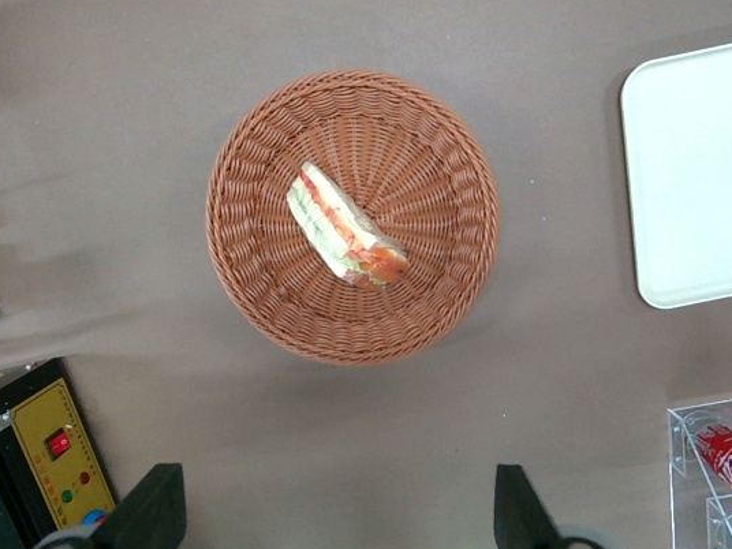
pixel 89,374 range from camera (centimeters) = 63.4
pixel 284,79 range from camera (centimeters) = 56.3
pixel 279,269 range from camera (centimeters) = 58.8
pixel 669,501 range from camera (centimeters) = 63.9
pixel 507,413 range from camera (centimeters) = 62.4
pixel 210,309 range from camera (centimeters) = 61.3
